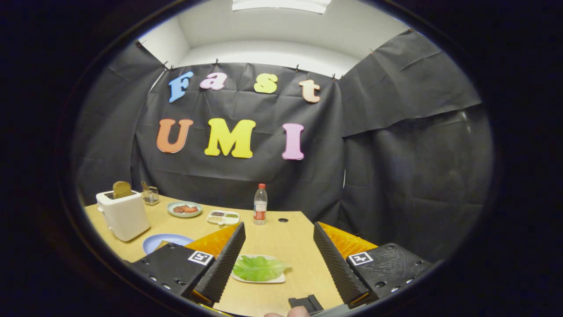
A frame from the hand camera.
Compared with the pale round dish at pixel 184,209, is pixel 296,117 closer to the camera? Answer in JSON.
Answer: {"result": false}
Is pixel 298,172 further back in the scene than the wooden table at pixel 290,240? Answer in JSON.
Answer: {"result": true}
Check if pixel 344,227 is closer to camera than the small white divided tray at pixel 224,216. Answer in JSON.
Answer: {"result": false}
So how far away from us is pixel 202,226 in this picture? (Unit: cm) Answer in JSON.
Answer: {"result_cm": 48}
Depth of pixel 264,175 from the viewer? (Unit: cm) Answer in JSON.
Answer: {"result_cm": 100}
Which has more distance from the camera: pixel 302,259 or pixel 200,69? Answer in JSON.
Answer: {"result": "pixel 200,69"}
